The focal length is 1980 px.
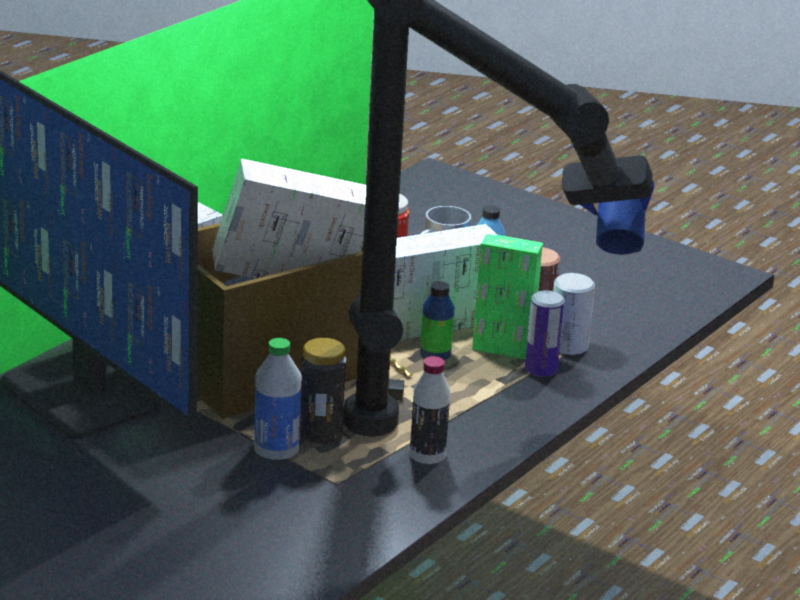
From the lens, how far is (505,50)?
271.6cm

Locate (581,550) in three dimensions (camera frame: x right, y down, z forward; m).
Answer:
(0.352, 0.485, 3.825)

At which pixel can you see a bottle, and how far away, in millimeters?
(437, 322), 3155 millimeters

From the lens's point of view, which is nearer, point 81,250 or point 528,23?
point 81,250

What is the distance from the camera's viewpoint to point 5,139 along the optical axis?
2993 millimetres

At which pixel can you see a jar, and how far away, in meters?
(322,390), 2.898 meters

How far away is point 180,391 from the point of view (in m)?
2.797

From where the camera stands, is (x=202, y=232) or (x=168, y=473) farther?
(x=202, y=232)

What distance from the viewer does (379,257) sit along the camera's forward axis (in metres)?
2.848

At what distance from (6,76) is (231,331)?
507 mm

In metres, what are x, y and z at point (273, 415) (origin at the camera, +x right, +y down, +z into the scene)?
(-0.184, 0.168, 2.867)

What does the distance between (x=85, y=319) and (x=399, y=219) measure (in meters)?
0.720

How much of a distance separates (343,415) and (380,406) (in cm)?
5.9

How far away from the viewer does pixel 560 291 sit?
318.0cm

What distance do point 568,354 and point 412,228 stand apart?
1.723ft

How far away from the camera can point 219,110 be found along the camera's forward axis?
3.586 metres

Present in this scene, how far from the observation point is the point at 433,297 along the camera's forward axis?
10.339 feet

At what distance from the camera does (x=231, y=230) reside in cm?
298.2

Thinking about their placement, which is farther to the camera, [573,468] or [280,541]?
[573,468]
